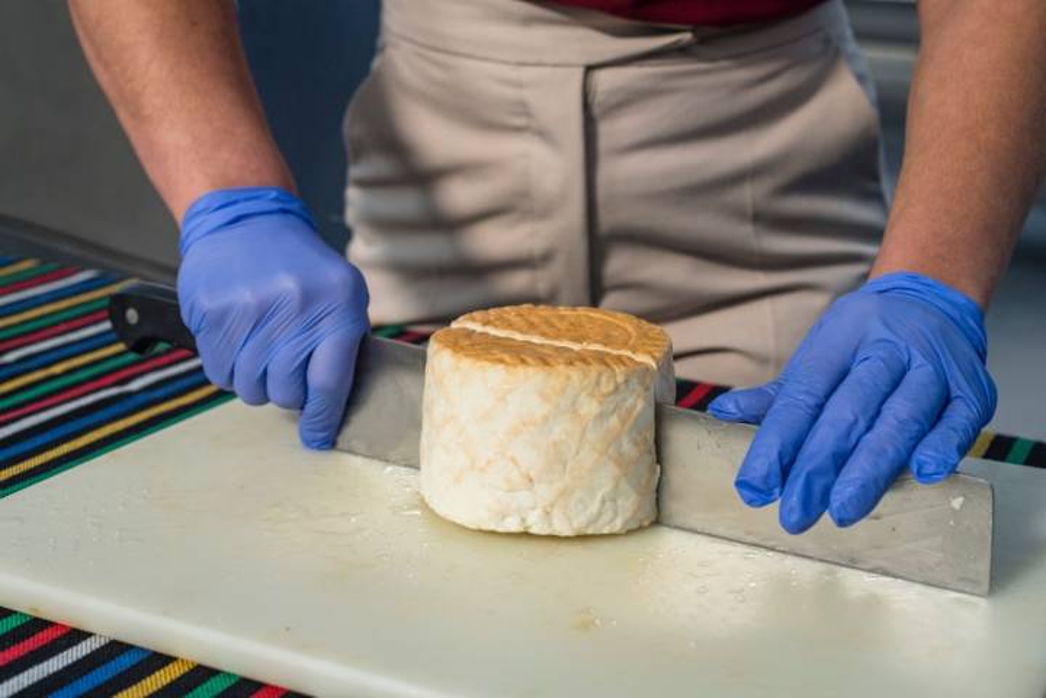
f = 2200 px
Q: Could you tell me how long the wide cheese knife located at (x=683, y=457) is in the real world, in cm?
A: Approximately 48.5cm.
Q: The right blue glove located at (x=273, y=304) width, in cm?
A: Approximately 9.8cm.
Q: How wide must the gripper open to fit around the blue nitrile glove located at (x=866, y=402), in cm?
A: Approximately 10.2cm.
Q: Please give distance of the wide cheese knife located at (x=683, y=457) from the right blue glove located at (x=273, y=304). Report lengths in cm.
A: Approximately 25.3cm.
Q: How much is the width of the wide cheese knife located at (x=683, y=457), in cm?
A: Approximately 6.2cm.
